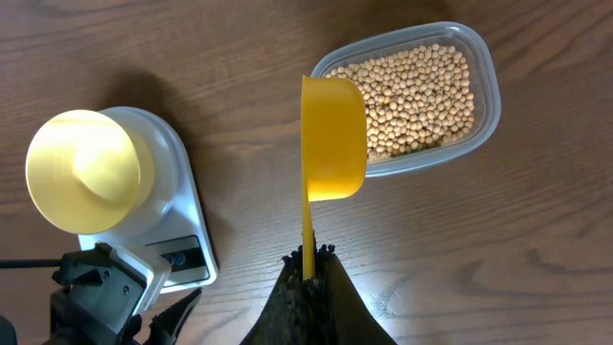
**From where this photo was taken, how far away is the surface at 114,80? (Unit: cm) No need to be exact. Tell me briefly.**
The depth of the surface at 114,80 is 37 centimeters.

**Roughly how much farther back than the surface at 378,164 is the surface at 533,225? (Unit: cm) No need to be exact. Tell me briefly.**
Measured from the camera, the surface at 533,225 sits behind the surface at 378,164 by 5 centimeters.

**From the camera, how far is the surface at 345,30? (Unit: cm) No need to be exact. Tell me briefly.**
From where the picture was taken, the surface at 345,30 is about 34 centimeters away.

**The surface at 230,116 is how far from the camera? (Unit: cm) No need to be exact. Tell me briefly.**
The z-distance from the camera to the surface at 230,116 is 36 centimeters.

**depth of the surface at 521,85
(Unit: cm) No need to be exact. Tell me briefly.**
Seen from the camera, the surface at 521,85 lies at a depth of 33 centimeters.

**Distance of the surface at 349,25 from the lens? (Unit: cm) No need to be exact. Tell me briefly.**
The camera is separated from the surface at 349,25 by 34 centimeters.

